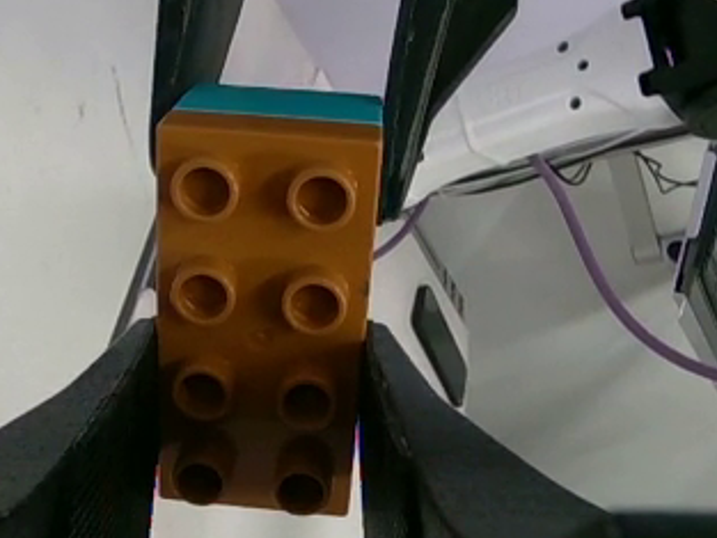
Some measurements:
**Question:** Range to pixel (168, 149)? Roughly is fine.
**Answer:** Relative to the camera, pixel (168, 149) sits at a depth of 0.12 m.

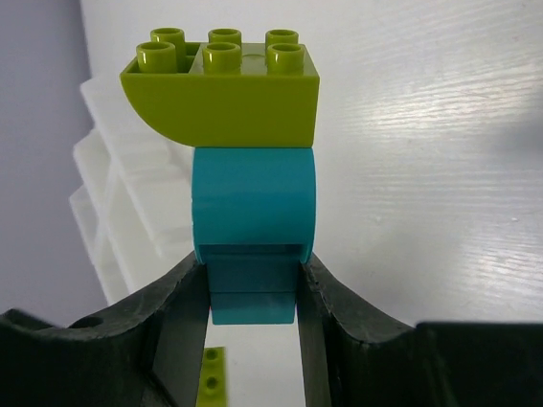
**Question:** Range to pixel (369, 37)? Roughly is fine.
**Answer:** Relative to the camera, pixel (369, 37) sits at a depth of 0.25 m.

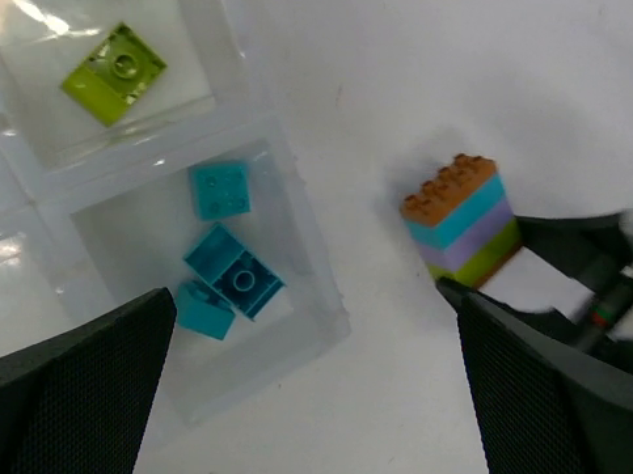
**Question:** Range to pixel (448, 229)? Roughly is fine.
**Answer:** Relative to the camera, pixel (448, 229) sits at a depth of 0.33 m.

